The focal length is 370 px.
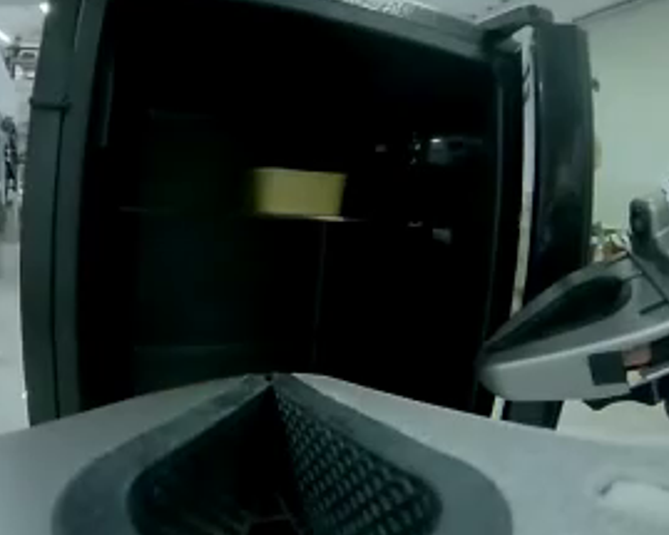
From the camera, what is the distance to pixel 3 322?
1.827m

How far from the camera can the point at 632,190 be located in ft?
9.716

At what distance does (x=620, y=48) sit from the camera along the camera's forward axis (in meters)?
2.621

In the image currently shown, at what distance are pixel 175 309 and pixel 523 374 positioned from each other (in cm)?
46.3

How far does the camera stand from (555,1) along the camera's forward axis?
2.829m

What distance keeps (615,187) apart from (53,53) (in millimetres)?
4078

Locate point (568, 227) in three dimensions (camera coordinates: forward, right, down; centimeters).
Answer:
(30.2, 19.9, -2.7)

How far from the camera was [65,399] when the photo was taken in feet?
0.712

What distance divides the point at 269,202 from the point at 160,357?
29.6cm

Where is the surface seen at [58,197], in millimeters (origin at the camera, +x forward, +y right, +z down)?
(190, -167, -36)

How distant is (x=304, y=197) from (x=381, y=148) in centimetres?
11.1

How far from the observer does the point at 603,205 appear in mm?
3236

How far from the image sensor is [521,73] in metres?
0.316

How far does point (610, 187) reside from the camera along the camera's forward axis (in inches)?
123.50

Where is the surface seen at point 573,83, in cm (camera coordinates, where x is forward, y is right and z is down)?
(27.9, 21.2, -14.7)

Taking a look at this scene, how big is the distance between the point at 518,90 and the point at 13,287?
11.209 feet

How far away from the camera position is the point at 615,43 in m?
2.640

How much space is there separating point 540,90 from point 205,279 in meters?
0.470
